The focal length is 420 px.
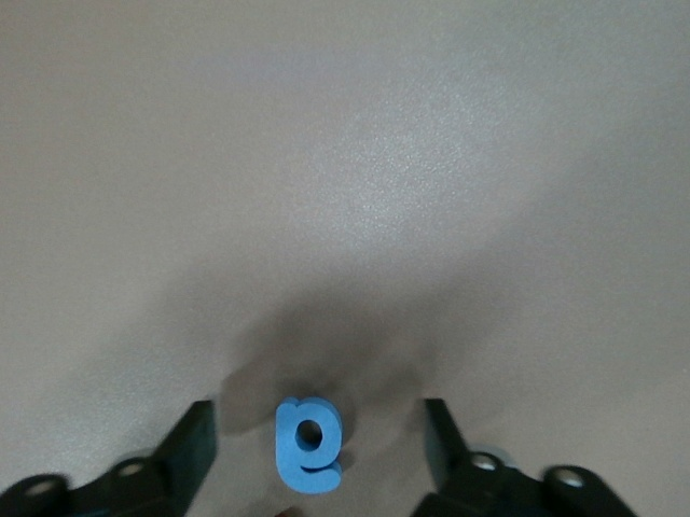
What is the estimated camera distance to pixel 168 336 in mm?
157

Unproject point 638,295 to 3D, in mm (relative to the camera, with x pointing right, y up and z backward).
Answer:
(107, -13, -152)

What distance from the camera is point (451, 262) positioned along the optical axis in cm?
15.4

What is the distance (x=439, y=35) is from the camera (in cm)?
15.2

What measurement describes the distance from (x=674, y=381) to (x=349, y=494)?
5.02 inches

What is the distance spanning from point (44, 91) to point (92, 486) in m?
0.141

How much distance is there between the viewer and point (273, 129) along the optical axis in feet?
0.507

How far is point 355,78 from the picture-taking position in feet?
0.502

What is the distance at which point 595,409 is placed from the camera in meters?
0.153

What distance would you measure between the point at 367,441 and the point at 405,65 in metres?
0.140

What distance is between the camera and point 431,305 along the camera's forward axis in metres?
0.154

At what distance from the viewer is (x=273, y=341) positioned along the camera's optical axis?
0.156m

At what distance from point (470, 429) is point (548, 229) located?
7.9 centimetres

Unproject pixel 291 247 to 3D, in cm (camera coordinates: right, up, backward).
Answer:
(-2.1, 0.5, -15.5)

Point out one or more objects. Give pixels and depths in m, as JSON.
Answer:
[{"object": "small letter", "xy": [309, 444], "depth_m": 0.156}]
